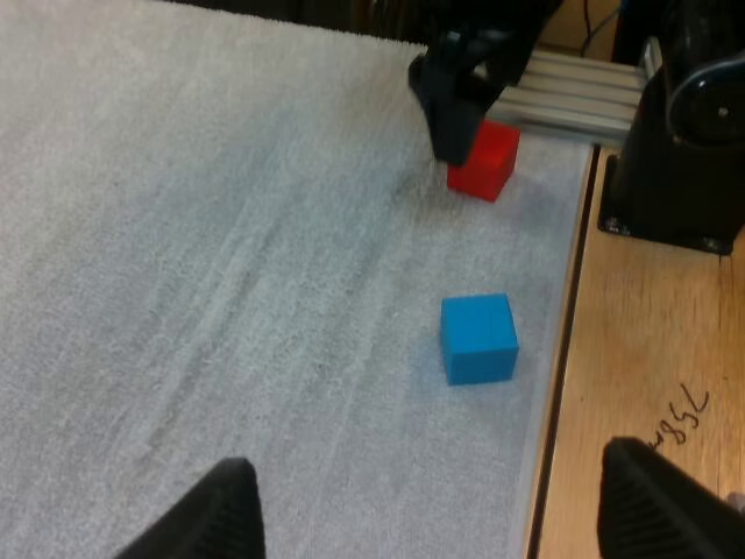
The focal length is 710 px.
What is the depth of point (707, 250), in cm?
50.8
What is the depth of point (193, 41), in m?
0.647
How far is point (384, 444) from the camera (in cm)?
43.5
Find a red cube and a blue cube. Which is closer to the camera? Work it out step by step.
Red cube: pixel (487, 169), depth ≈ 51.2 cm
Blue cube: pixel (480, 338), depth ≈ 42.1 cm
Compare the depths: 42.1 < 51.2
Closer: blue cube
